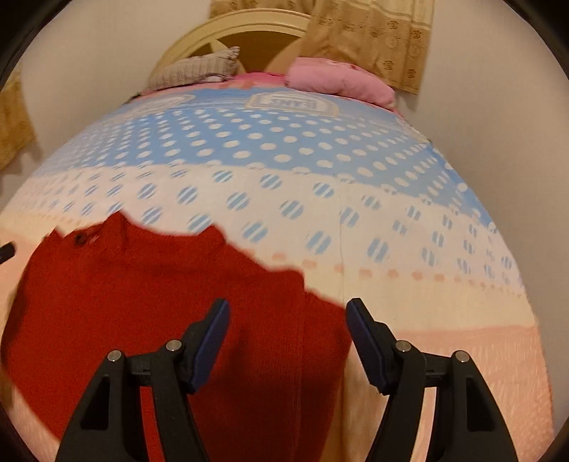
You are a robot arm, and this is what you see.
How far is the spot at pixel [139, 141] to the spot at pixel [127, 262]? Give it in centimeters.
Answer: 38.8
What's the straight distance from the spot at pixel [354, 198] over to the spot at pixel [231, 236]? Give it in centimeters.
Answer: 17.5
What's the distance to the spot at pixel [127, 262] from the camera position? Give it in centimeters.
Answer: 18.7
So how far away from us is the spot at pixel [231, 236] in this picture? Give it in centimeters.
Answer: 23.3
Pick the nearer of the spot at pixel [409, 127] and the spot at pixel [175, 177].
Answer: spot at pixel [175, 177]
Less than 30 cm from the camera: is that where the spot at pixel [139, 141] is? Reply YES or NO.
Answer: NO
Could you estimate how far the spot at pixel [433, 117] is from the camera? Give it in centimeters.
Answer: 118.5
